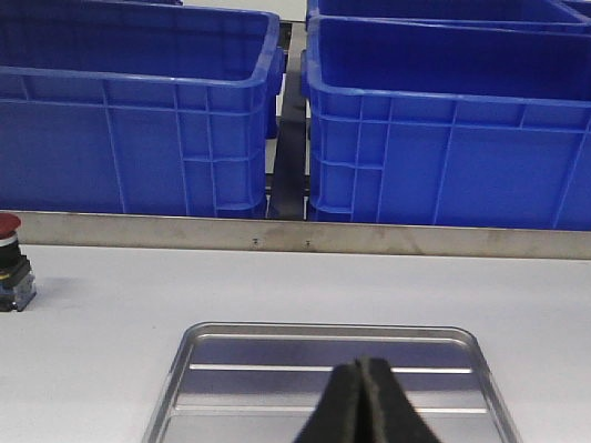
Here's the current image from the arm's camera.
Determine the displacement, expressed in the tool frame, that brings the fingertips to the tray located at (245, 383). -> left: 82 mm, down: 157 mm, forward: 240 mm
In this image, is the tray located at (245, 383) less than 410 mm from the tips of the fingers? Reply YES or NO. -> YES
